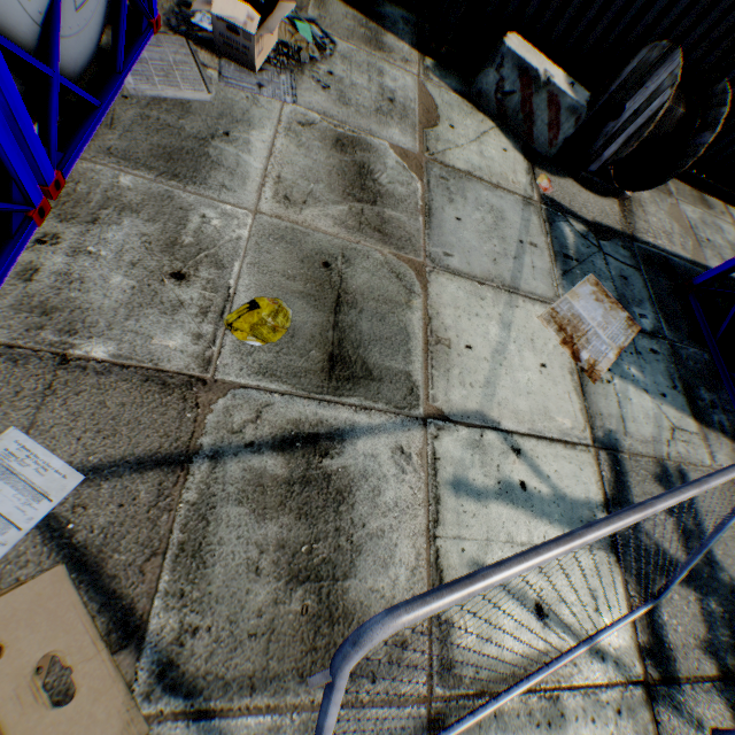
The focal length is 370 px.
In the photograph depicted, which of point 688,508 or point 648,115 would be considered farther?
point 648,115

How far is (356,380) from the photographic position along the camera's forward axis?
339 centimetres

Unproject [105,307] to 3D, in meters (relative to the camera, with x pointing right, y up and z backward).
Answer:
(-2.05, 0.47, -2.88)

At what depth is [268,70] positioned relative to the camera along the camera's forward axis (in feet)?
15.6

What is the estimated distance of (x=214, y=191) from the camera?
145 inches

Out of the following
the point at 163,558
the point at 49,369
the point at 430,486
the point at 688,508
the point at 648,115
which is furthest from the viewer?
the point at 648,115

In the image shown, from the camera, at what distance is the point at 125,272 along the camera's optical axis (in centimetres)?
304

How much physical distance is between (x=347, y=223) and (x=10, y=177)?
279cm

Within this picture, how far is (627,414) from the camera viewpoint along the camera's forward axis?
450 centimetres

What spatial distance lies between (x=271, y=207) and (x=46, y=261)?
6.53ft

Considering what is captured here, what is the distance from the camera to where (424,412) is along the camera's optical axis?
11.5 ft

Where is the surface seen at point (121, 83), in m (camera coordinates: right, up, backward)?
(-2.52, 2.91, -3.77)

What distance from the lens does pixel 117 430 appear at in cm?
257

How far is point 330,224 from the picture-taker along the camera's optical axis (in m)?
4.05

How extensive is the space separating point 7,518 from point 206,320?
5.82 ft

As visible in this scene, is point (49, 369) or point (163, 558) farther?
point (49, 369)

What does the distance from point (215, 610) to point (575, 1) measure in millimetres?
9055

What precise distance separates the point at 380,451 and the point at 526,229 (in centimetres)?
415

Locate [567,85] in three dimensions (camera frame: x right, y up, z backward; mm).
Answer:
(3193, 4492, -5855)

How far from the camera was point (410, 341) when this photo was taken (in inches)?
149

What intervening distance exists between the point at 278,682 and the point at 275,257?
3355 mm

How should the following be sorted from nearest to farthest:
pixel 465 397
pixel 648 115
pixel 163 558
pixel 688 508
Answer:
pixel 163 558, pixel 465 397, pixel 688 508, pixel 648 115
